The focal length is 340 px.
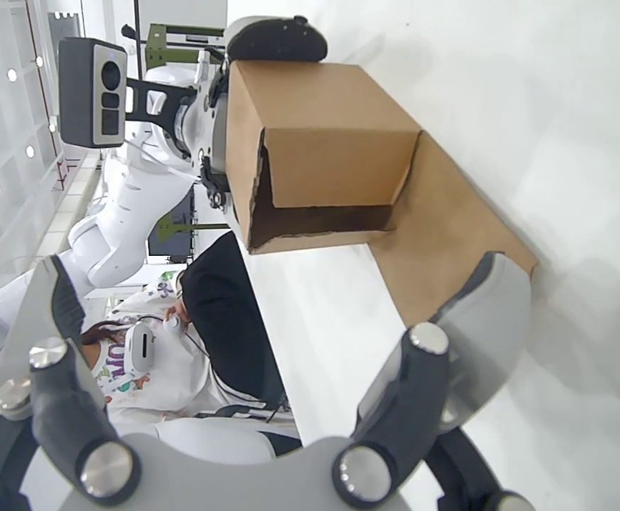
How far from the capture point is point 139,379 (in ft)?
3.012

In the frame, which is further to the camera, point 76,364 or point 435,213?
point 435,213

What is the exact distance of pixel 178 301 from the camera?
3.465ft

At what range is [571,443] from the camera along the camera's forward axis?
0.395 ft

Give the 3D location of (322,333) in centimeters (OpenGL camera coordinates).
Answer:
(1.1, -6.8, -31.8)

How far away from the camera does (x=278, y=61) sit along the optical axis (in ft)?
0.622

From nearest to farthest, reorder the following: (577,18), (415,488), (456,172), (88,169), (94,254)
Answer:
(577,18) < (456,172) < (415,488) < (94,254) < (88,169)

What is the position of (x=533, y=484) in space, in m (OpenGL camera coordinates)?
(0.082, -0.084, -0.135)

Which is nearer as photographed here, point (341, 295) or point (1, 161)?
point (341, 295)

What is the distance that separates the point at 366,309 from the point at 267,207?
109 mm

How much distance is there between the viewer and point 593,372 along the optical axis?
0.365ft

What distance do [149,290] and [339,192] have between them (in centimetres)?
109.7

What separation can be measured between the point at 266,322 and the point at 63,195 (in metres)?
6.888

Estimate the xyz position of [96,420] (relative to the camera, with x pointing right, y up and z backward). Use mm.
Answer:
(-40, -32, -61)

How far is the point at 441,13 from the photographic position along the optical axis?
14.5 cm

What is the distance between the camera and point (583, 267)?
0.111 m

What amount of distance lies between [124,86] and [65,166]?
7.323m

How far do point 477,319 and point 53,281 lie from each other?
0.113 m

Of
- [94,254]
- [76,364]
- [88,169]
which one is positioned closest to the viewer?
[76,364]

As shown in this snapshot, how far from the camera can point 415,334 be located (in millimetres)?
81

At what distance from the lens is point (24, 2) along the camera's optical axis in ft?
14.853

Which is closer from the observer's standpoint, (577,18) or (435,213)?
(577,18)

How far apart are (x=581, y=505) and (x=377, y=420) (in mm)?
104
